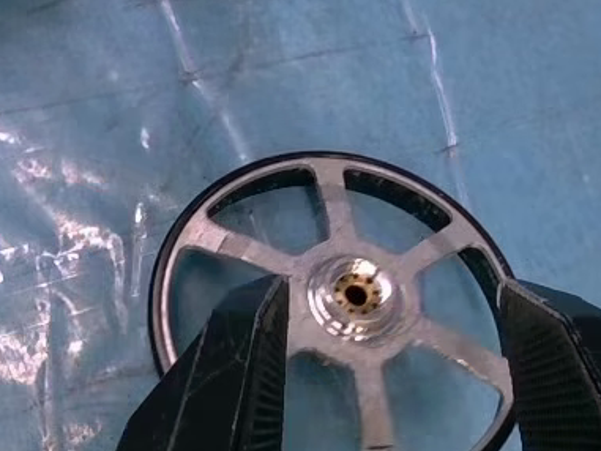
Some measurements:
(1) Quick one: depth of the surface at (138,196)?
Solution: Roughly 152 millimetres.
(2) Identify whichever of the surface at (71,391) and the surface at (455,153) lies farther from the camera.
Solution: The surface at (455,153).
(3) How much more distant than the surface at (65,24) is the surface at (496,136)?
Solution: Roughly 27 millimetres.
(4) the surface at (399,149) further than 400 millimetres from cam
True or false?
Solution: False.
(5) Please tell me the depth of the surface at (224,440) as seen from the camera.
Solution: Roughly 62 millimetres.
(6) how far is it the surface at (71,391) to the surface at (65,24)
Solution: Roughly 90 millimetres.
